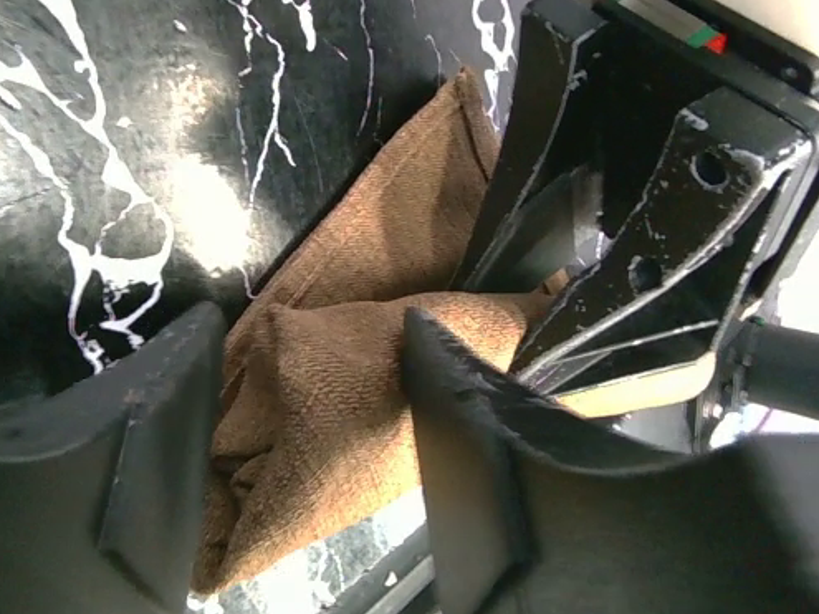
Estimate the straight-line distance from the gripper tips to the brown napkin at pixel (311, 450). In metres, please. roughly 0.029 metres
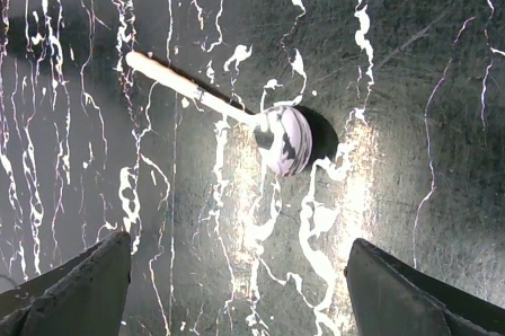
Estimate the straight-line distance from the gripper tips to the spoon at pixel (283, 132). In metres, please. roughly 0.100 metres
